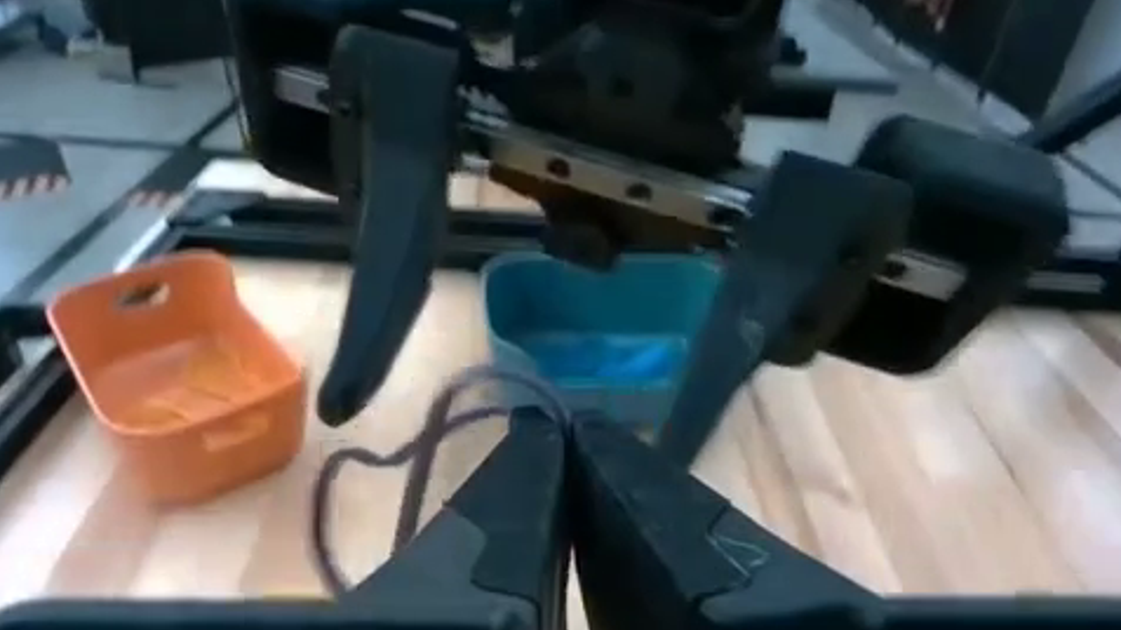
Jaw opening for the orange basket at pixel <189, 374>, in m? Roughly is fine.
0.10
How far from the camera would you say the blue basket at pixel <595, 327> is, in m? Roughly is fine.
0.50
